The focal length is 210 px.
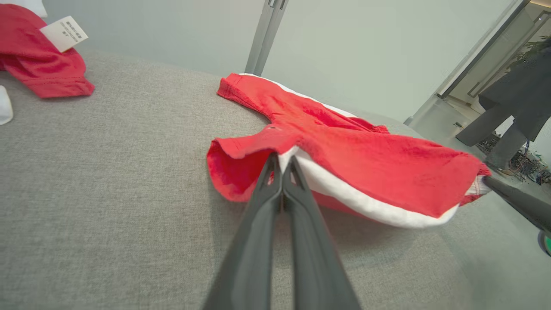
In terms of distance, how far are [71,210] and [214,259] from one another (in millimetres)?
97

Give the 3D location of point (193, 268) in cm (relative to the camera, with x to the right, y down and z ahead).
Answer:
(-5.3, 7.8, 13.4)

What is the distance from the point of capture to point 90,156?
15.9cm

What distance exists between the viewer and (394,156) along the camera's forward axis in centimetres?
24.4

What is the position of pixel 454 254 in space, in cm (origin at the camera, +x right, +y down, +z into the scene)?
(22.0, 13.0, 24.8)

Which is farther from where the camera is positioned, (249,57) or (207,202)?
(249,57)

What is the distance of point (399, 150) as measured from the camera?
24.8 centimetres

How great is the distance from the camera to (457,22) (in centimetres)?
78.6

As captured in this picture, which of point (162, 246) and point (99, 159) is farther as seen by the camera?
point (99, 159)

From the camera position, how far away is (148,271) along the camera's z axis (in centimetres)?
12.4

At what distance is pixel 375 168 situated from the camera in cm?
22.8

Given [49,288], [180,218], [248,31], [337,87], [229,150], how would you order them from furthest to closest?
[337,87] > [248,31] > [229,150] > [180,218] > [49,288]

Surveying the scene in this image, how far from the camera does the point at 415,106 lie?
1077 millimetres

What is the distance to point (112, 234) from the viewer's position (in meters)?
0.129

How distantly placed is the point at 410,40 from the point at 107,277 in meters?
1.028

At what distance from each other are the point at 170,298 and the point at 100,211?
0.073m

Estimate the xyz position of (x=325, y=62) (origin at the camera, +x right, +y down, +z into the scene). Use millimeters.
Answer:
(177, -304, 744)

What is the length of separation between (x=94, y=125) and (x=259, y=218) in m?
0.197

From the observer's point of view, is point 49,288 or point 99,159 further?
point 99,159

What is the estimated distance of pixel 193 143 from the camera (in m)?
0.209

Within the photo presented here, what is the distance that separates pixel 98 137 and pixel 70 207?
0.219 feet

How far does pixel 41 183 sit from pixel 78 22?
540mm

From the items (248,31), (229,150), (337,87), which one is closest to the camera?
(229,150)
